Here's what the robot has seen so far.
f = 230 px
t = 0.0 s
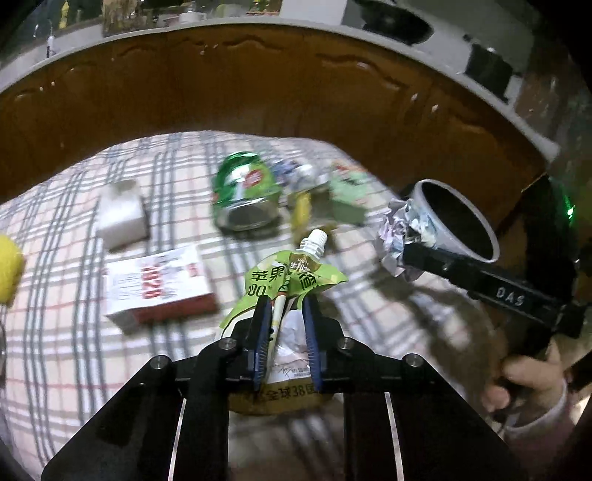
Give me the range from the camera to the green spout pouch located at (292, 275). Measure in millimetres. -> approximately 149 mm
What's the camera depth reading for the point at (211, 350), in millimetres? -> approximately 73 mm
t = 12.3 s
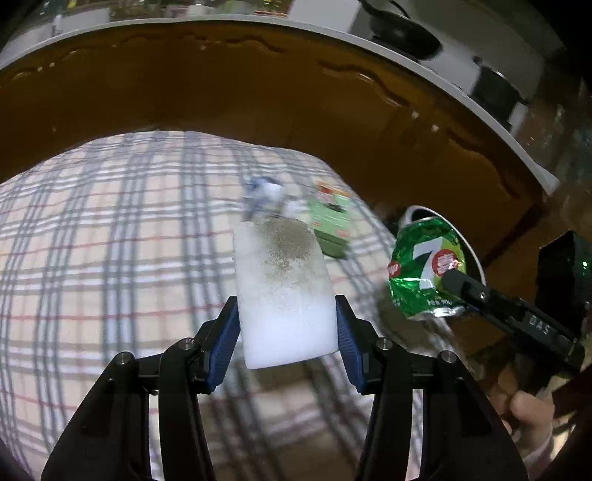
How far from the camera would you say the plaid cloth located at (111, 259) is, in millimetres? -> approximately 166 mm
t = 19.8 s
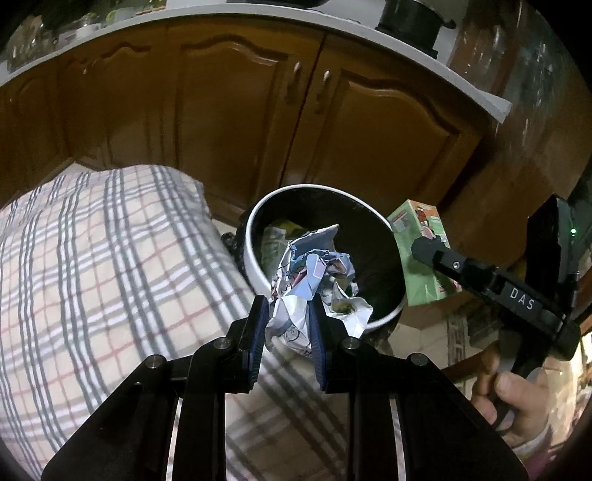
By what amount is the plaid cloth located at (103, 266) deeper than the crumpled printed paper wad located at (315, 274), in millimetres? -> approximately 63 mm
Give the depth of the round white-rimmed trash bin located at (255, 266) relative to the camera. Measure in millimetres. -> approximately 200 mm
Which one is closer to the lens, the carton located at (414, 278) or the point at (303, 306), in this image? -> the point at (303, 306)
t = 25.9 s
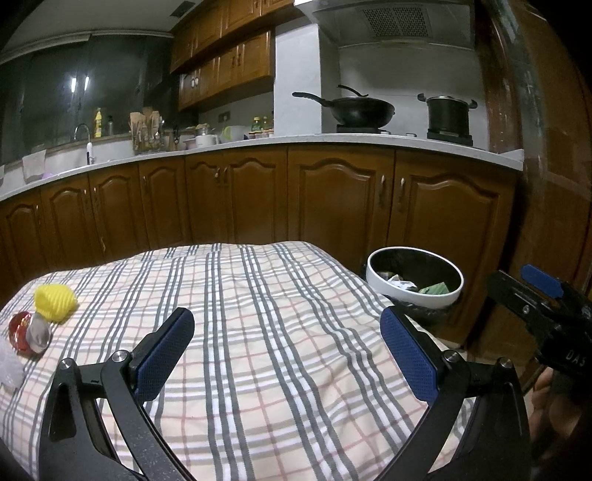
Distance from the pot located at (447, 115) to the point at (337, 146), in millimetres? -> approximately 515 mm
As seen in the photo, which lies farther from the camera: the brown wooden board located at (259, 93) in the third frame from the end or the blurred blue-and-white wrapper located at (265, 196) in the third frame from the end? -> the brown wooden board
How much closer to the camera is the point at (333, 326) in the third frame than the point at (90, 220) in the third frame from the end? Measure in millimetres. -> 91 mm
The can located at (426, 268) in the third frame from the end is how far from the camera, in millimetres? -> approximately 154 mm
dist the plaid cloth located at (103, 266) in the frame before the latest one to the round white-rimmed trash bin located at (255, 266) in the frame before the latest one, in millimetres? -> approximately 164 mm
